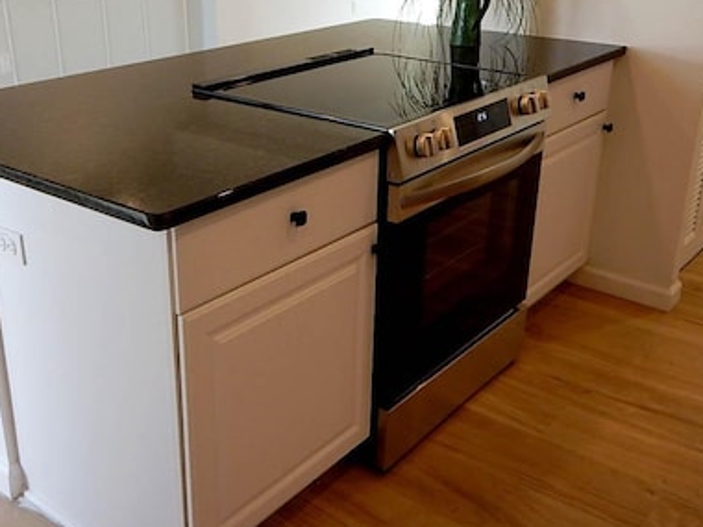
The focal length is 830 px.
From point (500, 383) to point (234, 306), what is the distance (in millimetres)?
1242

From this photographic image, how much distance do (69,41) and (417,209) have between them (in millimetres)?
4140

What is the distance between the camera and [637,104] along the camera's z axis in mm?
2798

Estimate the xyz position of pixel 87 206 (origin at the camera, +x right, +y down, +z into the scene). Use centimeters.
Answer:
(-44, -10, 135)

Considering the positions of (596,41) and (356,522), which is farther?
(596,41)

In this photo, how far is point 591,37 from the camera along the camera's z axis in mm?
2814

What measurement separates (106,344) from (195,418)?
22cm

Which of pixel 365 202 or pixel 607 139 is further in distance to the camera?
pixel 607 139

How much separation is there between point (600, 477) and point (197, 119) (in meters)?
1.33

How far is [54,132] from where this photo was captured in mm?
1679

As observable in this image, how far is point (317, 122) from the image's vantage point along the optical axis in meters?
1.78

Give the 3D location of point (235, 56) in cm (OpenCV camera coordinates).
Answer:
(-35, -63, 248)

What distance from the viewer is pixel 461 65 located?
2397mm

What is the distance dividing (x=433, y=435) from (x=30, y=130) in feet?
4.24

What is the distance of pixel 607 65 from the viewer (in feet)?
8.94

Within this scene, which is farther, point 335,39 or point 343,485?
point 335,39

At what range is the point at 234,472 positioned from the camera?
5.40ft

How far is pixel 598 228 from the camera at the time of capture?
120 inches

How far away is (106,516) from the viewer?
177 cm

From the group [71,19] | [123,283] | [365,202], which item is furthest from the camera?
[71,19]

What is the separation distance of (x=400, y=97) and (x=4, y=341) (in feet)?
3.53

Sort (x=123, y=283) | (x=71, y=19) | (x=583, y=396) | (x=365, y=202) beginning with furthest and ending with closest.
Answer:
(x=71, y=19) > (x=583, y=396) > (x=365, y=202) > (x=123, y=283)

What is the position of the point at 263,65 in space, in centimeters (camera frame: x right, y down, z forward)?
(-25, -57, 234)
